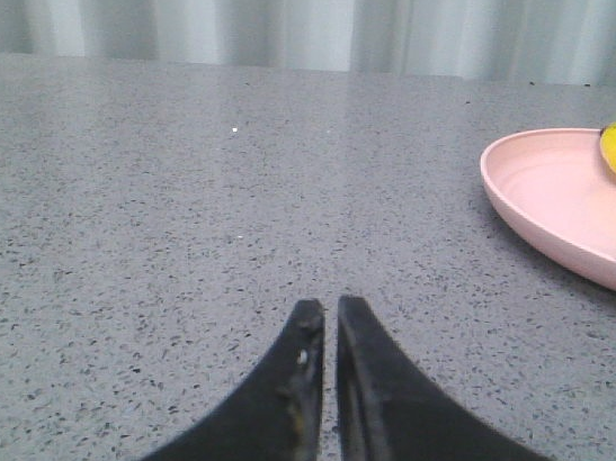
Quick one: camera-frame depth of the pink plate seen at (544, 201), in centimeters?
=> Around 33.2cm
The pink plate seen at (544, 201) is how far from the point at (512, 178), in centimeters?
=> Around 2.6cm
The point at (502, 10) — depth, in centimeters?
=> Around 58.8cm
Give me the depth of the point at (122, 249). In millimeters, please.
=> Around 275mm
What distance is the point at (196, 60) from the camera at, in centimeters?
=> Around 62.3cm
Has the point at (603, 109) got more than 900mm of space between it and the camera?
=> No
